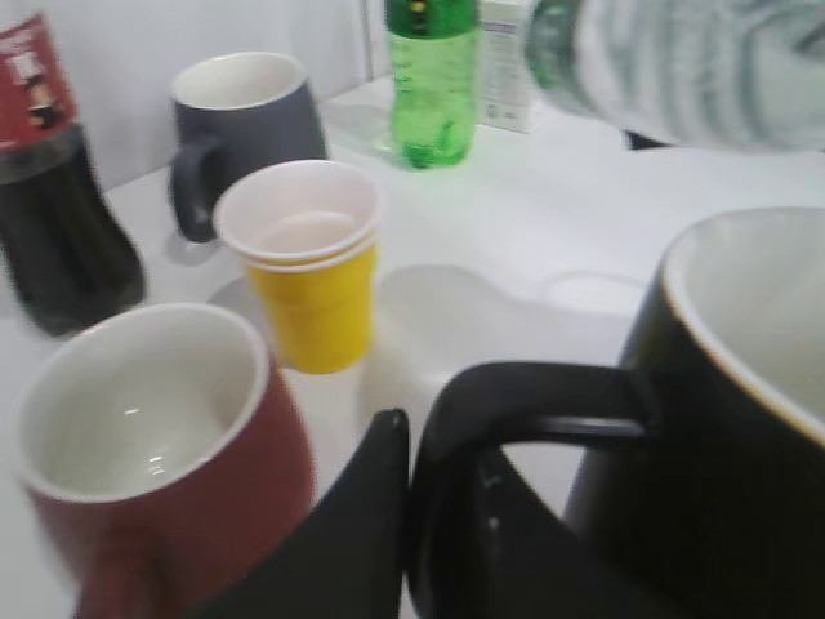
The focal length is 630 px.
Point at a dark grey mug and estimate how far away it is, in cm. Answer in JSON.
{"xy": [246, 116], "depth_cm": 36.2}
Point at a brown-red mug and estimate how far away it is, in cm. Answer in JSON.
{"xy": [143, 451], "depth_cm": 25.5}
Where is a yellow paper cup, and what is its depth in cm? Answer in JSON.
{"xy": [311, 276], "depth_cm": 26.1}
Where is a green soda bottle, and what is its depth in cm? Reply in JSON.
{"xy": [432, 71], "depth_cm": 41.0}
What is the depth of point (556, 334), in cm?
32.5
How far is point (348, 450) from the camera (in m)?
0.278
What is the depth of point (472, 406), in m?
0.089
